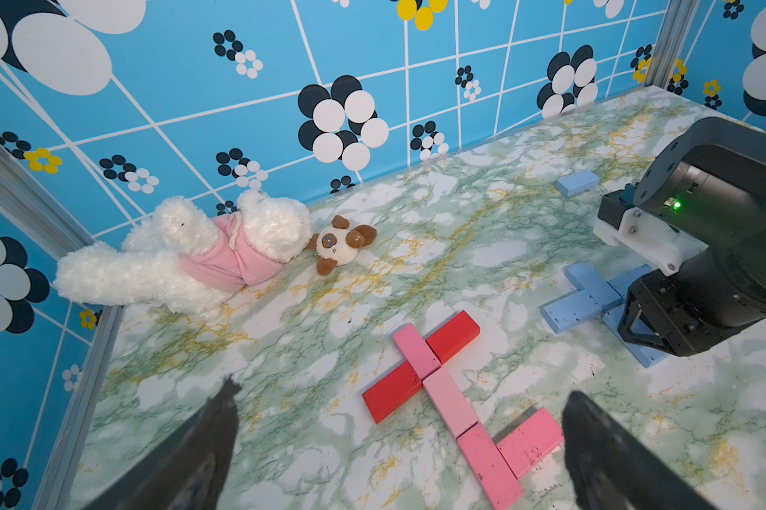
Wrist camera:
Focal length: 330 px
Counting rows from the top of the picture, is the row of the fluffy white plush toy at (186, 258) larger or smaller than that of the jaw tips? The row number is smaller for the fluffy white plush toy at (186, 258).
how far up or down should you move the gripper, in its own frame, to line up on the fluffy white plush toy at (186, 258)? The TCP, moving up or down in the gripper's own frame to center on the fluffy white plush toy at (186, 258), needs to go 135 mm down.
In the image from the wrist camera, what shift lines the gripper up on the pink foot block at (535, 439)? About 133 mm to the right and 228 mm down.
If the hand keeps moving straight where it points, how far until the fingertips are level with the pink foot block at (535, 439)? The pink foot block at (535, 439) is 131 mm ahead.
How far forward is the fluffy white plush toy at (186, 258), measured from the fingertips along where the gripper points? Approx. 280 mm.
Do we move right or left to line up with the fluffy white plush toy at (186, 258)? For the fluffy white plush toy at (186, 258), it's left.
